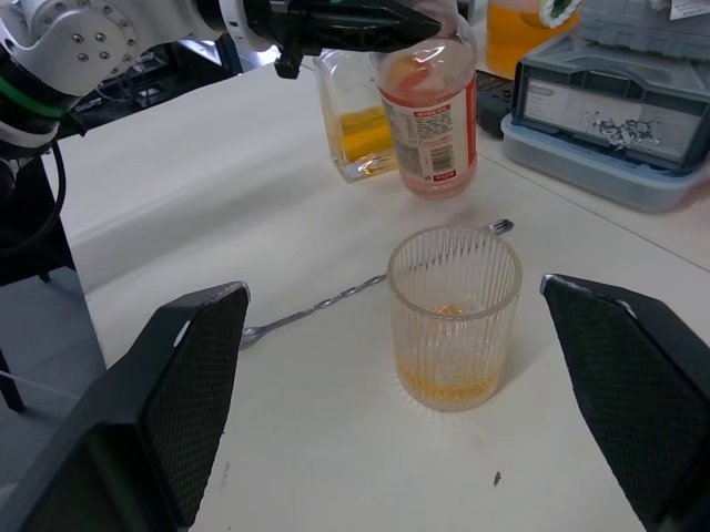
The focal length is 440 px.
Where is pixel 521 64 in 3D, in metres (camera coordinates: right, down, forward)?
(0.153, -0.181, 0.394)

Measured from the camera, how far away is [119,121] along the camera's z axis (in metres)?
0.606

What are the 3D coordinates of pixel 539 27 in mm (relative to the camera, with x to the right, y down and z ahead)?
(217, -276, 505)

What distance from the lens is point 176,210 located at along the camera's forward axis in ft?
1.437

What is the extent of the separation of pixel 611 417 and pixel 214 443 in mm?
72

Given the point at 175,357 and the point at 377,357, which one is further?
the point at 377,357

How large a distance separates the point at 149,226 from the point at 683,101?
46.5 centimetres

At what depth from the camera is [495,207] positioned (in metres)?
0.393

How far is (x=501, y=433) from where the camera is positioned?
0.824ft

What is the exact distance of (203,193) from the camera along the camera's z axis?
0.454 m

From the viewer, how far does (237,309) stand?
0.312 ft

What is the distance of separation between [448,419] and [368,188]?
0.242 meters

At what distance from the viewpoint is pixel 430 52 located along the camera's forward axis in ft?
0.875

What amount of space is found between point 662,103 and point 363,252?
259 millimetres

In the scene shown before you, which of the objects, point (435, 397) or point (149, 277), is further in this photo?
point (149, 277)

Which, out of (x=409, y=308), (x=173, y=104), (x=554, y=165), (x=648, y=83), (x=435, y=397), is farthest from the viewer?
(x=173, y=104)

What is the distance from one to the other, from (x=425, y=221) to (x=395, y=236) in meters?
0.034

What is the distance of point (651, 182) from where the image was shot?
1.120 feet

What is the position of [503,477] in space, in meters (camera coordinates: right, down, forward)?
(0.081, 0.116, 0.234)

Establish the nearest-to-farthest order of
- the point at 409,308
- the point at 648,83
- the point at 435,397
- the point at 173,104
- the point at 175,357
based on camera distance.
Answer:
the point at 175,357, the point at 409,308, the point at 435,397, the point at 648,83, the point at 173,104

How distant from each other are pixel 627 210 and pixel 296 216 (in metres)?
0.291

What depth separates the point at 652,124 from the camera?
1.120ft

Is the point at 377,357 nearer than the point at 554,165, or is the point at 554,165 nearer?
the point at 377,357
